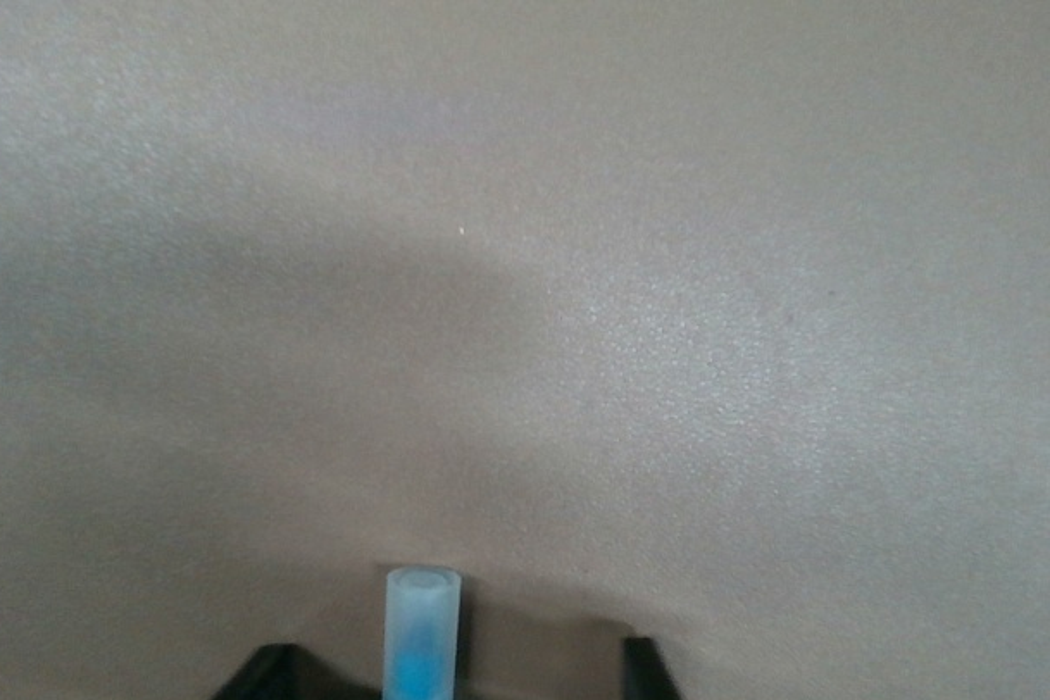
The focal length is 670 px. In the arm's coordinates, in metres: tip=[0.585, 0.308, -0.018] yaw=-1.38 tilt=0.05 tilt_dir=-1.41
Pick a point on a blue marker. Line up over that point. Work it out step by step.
Blue marker: pixel (423, 595)
Spot straight below the gripper: (458, 659)
Offset right in the picture: about -0.007 m
Offset up in the picture: about 0.027 m
Picture right, in the arm's axes = (cos(yaw), sin(yaw)) = (cos(-1.38), sin(-1.38)) = (0.190, -0.982)
Picture up, in the arm's axes = (-sin(yaw), cos(yaw)) = (0.982, 0.190)
Move = offset right * picture right + offset up * picture up = -0.007 * (0.190, -0.982) + 0.027 * (0.982, 0.190) = (0.025, 0.012) m
Goal = tip + move = (0.585, 0.308) + (0.025, 0.012) = (0.610, 0.320) m
Length of the move = sqrt(0.025^2 + 0.012^2) = 0.028 m
Already lined up (within 0.02 m)? 0.028 >= 0.02, so no
